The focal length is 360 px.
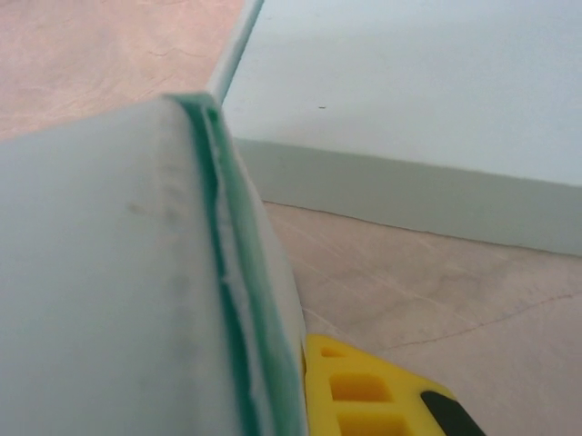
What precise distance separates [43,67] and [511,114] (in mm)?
221

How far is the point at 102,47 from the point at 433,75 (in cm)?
17.5

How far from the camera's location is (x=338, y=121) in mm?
105

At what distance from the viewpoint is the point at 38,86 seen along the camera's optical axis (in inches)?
7.30

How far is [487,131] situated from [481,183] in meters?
0.015

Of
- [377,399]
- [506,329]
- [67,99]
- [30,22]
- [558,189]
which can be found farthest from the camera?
[30,22]

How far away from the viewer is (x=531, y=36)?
108 mm

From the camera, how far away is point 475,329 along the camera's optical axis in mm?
115

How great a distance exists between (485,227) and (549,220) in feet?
0.058

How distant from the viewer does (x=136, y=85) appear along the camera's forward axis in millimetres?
177

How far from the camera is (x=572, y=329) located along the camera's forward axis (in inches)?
4.42

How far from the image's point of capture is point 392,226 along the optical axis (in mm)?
133

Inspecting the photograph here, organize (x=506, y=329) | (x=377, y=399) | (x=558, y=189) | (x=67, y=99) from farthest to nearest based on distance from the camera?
(x=67, y=99) > (x=506, y=329) > (x=558, y=189) > (x=377, y=399)

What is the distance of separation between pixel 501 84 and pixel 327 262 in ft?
0.254

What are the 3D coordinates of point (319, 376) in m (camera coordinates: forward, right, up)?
(0.069, 0.006, -0.030)

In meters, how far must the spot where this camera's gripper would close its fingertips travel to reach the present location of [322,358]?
0.019

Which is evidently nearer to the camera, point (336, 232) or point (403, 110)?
point (403, 110)

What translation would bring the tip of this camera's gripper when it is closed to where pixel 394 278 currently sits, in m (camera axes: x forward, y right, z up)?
(0.032, 0.036, 0.014)

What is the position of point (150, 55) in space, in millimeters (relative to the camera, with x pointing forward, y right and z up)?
(185, -71, 85)

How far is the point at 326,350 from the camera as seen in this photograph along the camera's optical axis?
0.080 m

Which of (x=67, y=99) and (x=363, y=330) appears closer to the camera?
(x=363, y=330)

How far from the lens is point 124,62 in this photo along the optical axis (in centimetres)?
18.6

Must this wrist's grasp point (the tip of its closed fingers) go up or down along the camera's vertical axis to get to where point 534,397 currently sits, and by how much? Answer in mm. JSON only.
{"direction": "down", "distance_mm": 18}

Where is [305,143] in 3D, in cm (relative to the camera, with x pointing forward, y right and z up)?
(10.3, 0.5, 2.2)

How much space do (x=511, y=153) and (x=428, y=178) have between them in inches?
0.84

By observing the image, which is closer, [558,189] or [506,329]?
[558,189]

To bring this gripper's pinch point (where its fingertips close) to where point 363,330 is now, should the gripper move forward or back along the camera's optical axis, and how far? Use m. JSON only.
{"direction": "forward", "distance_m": 0.026}
